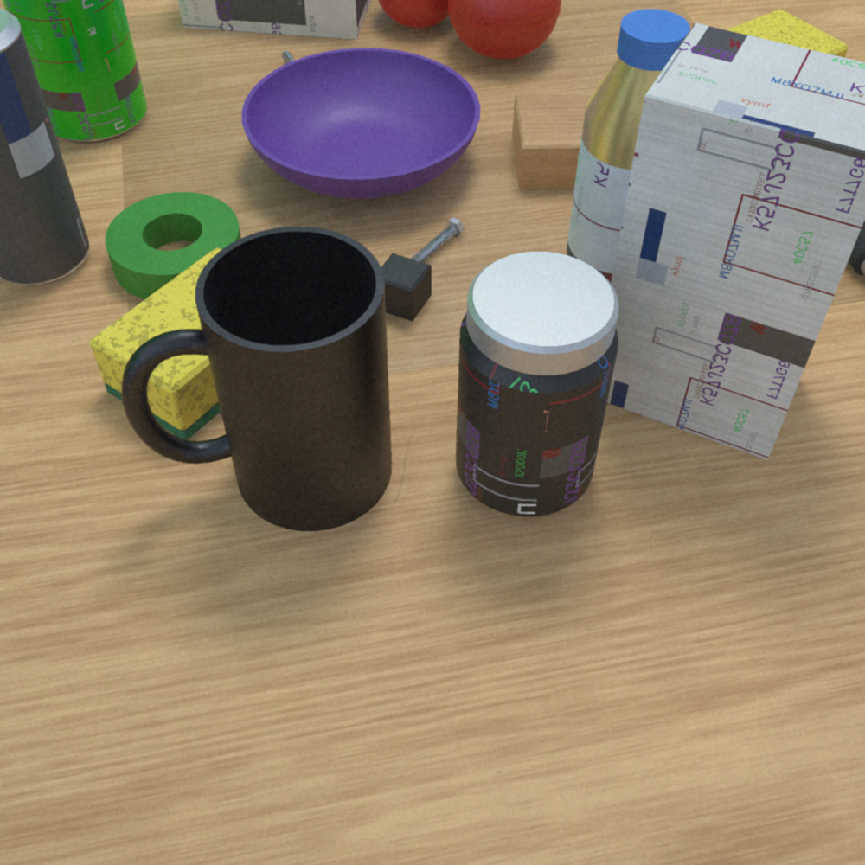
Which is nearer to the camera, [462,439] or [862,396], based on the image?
[462,439]

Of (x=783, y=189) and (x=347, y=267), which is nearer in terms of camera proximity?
(x=783, y=189)

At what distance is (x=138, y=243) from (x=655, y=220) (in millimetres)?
279

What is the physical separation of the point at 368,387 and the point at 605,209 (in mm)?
173

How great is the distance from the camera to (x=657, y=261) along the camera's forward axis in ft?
1.367

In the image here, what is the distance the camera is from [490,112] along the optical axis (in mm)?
654

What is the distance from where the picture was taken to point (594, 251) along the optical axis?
512 millimetres

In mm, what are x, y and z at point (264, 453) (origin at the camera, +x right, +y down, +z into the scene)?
(-67, 8, 403)

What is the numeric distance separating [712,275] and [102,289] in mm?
318

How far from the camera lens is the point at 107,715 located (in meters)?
0.384

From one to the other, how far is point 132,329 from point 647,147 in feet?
0.802

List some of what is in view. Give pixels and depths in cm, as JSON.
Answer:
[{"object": "bowl", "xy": [361, 121], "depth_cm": 64.0}, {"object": "box", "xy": [735, 232], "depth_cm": 39.0}]

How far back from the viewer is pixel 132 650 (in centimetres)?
40.2

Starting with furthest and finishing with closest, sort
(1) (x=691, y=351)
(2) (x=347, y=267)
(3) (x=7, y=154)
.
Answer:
(3) (x=7, y=154) > (1) (x=691, y=351) > (2) (x=347, y=267)

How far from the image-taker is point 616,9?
0.744 meters

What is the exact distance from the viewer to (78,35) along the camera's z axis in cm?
57.5

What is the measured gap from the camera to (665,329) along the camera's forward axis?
0.439m

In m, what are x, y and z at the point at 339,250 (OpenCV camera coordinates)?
(-0.037, -0.072, 0.402)
